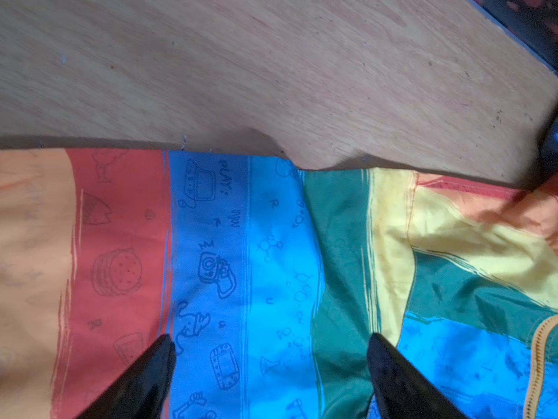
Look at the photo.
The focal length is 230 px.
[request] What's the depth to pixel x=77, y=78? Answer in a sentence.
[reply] The distance from the camera to pixel x=77, y=78 is 14.1 cm.
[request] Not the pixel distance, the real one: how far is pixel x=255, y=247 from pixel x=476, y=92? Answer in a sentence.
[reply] The distance from pixel x=255, y=247 to pixel x=476, y=92 is 28.8 cm.
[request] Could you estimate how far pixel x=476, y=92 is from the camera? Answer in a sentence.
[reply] Looking through the camera, pixel x=476, y=92 is about 26.8 cm away.
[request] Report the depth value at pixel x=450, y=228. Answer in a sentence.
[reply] The range from the camera to pixel x=450, y=228 is 24.3 cm.
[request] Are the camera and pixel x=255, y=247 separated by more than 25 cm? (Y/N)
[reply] N
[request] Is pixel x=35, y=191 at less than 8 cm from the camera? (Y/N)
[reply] N
